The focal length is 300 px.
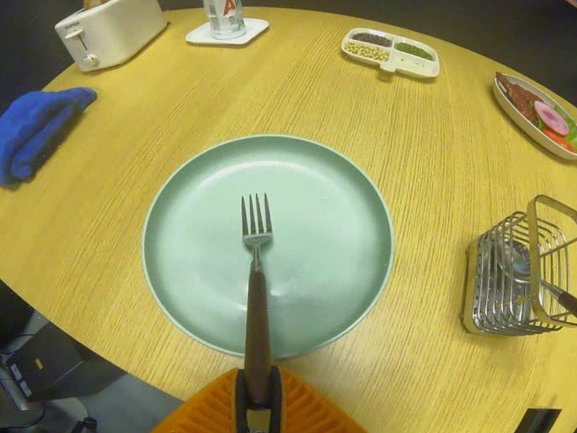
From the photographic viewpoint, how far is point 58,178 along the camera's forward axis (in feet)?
0.994

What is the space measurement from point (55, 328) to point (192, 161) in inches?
26.24

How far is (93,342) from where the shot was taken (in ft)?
0.670

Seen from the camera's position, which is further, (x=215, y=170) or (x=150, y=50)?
(x=150, y=50)

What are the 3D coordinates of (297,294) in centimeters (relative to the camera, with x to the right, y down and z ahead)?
(0.8, 6.9, 23.0)

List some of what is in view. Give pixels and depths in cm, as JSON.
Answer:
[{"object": "pale green plate", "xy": [328, 186], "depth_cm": 27.9}, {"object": "fork", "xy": [256, 279], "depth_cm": 20.3}, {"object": "blue cloth", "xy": [27, 135], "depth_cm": 27.5}, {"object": "round table", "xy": [97, 223], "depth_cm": 26.7}, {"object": "divided snack tray", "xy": [392, 53], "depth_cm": 42.0}, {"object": "white coaster", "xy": [253, 30], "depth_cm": 47.3}]

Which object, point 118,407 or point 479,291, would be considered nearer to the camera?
point 479,291

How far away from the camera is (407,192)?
0.287 meters

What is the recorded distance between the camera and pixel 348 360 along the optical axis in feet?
0.673

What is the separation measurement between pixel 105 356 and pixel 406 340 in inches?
10.04

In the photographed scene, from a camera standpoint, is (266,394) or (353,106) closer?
(266,394)

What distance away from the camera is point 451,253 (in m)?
0.254

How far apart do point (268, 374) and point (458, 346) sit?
0.600 feet

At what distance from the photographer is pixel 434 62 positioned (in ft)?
1.351

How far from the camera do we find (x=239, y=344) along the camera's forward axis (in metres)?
0.204

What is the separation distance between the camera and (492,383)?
18.8cm

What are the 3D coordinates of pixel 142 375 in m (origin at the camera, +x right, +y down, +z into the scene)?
(-0.116, 0.146, 0.193)

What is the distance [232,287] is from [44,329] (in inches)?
27.34
